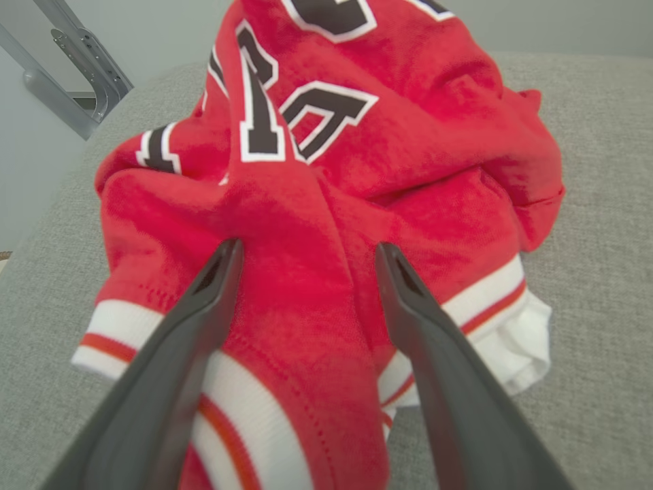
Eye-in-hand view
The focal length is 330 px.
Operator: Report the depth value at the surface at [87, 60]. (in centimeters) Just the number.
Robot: 55.9
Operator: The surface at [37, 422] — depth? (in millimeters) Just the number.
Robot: 130
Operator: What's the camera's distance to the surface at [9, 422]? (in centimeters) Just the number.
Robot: 13.2
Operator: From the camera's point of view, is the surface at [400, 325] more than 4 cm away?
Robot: yes
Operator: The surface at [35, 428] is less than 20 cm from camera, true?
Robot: yes
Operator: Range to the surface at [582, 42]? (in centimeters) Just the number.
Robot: 42.3
